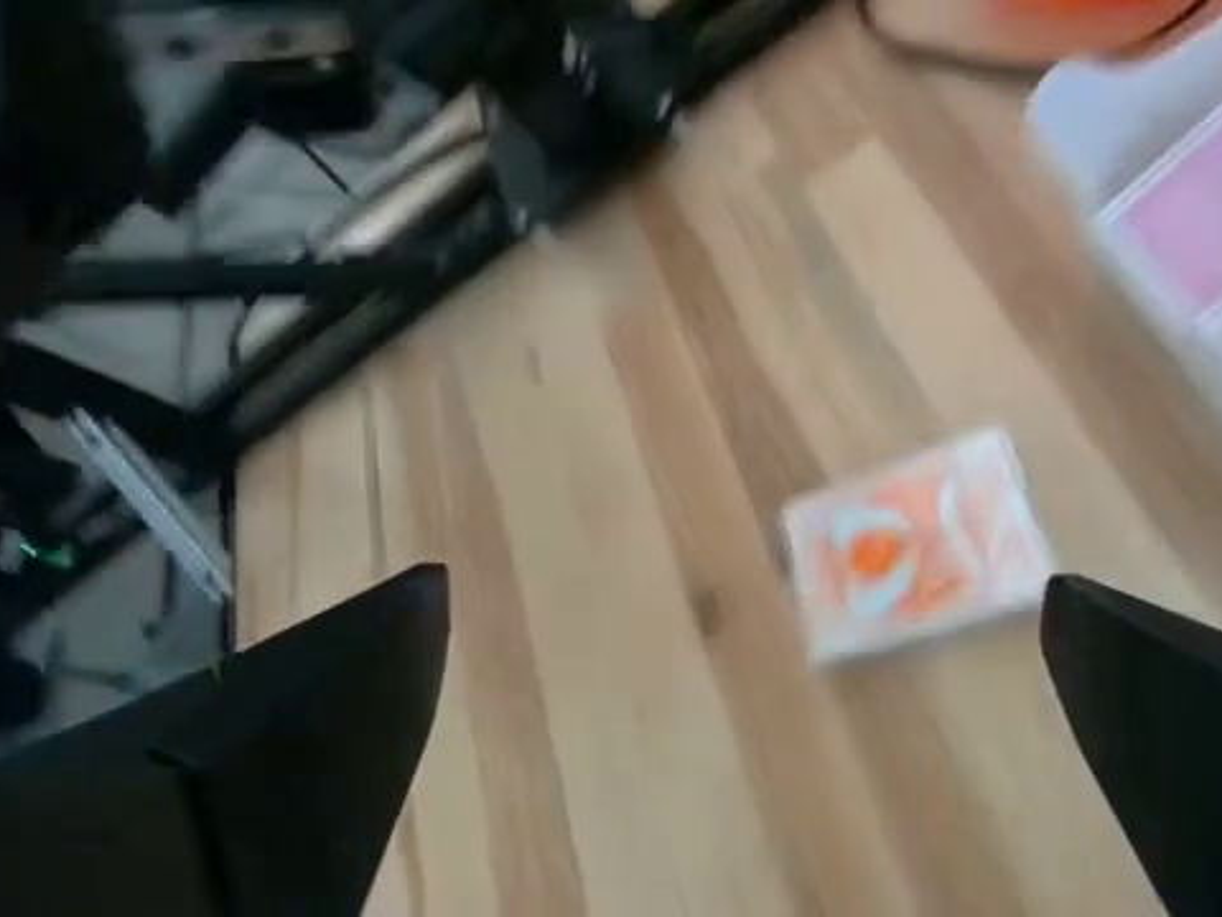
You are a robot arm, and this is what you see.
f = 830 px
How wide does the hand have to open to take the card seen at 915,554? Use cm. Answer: 9.2 cm
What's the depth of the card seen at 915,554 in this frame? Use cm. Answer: 30.7 cm
